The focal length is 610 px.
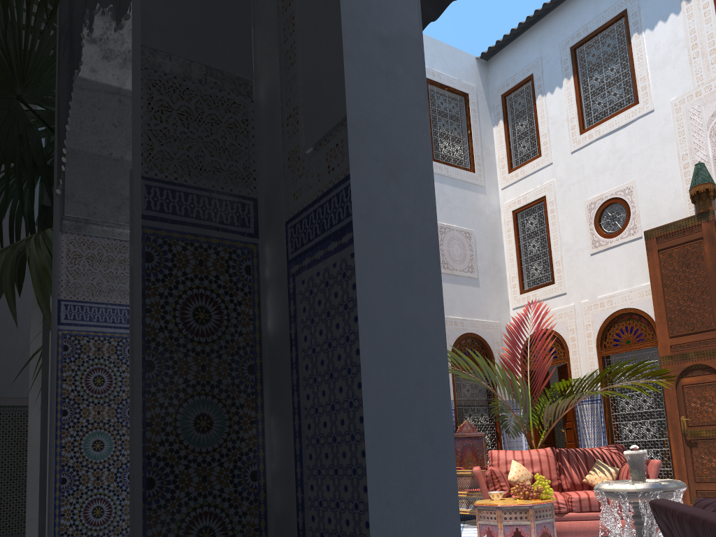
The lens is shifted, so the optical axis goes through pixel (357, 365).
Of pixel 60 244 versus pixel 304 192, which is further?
pixel 60 244

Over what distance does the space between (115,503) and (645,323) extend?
4.93m

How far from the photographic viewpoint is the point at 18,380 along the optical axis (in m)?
6.53

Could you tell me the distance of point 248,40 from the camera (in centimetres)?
148

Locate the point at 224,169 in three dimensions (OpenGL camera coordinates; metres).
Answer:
(-0.30, 0.44, -1.39)

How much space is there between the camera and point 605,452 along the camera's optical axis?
4.92 metres

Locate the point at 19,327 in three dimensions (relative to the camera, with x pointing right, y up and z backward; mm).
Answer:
(-3657, 407, -6611)

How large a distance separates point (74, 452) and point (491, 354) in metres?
5.12

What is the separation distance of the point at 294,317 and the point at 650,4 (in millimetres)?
6087

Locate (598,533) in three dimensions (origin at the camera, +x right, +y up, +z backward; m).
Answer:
(1.75, -1.22, -4.46)

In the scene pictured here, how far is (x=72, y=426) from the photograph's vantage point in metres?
2.12

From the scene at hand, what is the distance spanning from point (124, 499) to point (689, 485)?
461cm

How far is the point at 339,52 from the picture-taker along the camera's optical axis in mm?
1126

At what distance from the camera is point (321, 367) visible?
1.15 metres

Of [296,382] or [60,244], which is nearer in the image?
[296,382]

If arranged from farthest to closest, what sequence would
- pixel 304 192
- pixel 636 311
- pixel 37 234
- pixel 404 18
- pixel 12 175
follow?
pixel 636 311 → pixel 12 175 → pixel 37 234 → pixel 304 192 → pixel 404 18

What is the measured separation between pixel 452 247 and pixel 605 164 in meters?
1.66

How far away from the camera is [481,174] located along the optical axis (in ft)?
22.8

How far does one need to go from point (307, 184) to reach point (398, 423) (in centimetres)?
63

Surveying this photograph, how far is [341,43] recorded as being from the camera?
3.68 feet

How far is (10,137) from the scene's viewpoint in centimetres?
313

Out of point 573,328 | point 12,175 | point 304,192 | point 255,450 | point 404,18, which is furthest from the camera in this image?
point 573,328

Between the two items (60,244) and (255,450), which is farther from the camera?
(60,244)
